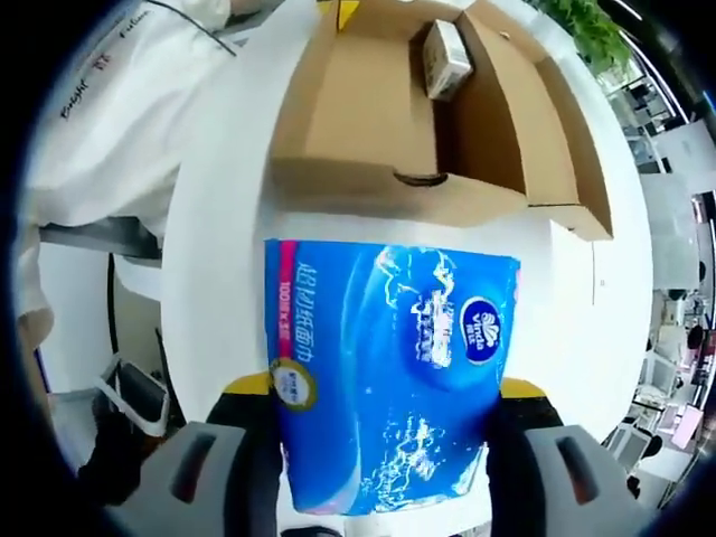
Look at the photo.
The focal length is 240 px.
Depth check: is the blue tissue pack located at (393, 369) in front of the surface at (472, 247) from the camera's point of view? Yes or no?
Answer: Yes.
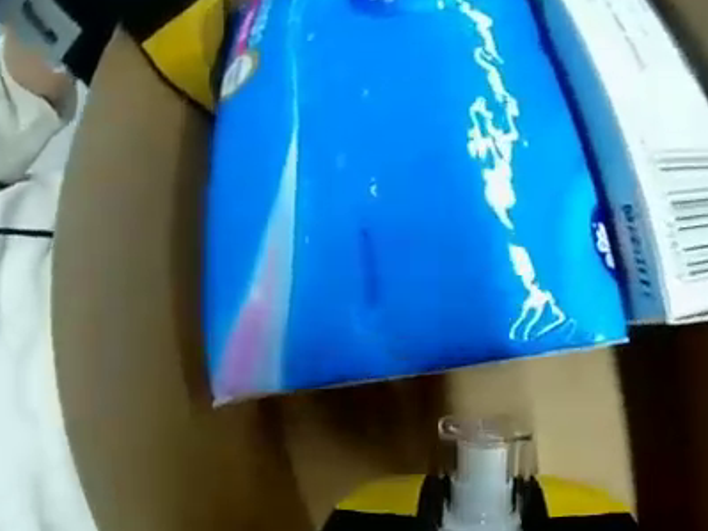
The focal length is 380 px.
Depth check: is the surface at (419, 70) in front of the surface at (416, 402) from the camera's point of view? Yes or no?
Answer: Yes.
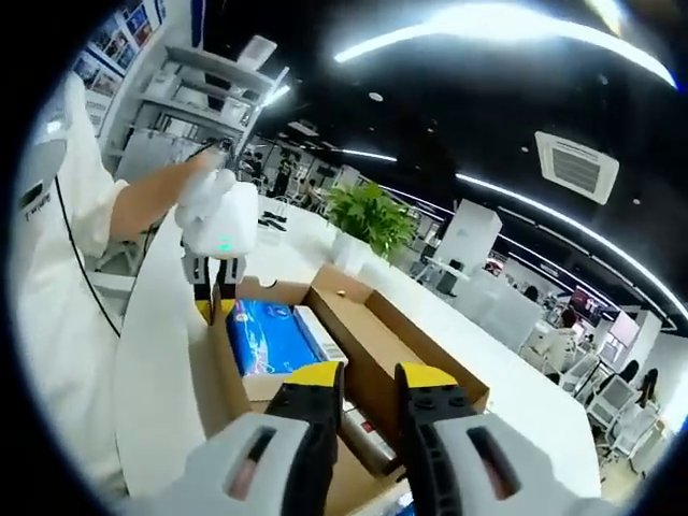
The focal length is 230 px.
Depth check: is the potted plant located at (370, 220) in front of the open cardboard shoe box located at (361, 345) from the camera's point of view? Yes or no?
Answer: No.
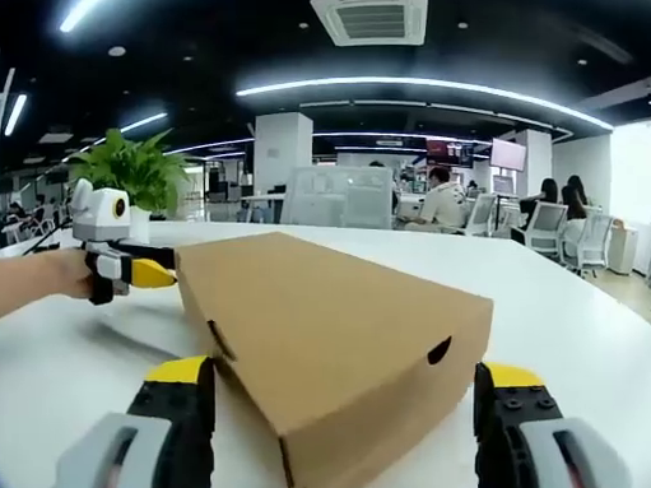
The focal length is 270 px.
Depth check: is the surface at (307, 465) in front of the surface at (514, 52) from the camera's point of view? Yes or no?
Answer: Yes.
